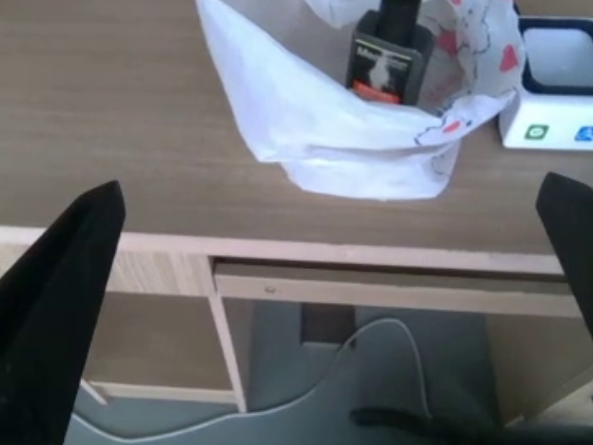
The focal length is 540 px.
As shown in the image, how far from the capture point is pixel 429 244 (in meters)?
0.449

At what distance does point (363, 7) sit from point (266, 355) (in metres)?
0.760

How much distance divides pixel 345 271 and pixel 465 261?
4.73 inches

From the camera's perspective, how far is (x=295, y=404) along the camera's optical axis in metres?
1.065

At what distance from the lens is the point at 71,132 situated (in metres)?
0.501

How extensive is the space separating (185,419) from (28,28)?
0.752m

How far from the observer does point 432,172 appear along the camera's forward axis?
1.482ft

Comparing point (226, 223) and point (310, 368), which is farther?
point (310, 368)

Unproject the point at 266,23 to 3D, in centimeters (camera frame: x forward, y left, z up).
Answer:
(52.8, 3.0, 19.1)

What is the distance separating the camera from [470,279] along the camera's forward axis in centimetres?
53.1

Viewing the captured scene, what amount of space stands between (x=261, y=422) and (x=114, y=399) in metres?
0.290

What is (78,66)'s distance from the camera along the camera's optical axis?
0.551 metres

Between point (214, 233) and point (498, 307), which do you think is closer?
point (214, 233)

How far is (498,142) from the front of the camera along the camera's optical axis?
20.27 inches

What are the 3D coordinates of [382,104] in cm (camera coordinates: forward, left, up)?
(37.5, -5.8, 7.9)

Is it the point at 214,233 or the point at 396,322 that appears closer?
the point at 214,233

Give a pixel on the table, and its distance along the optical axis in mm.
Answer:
[32,94], 527 mm

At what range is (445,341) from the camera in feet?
3.759
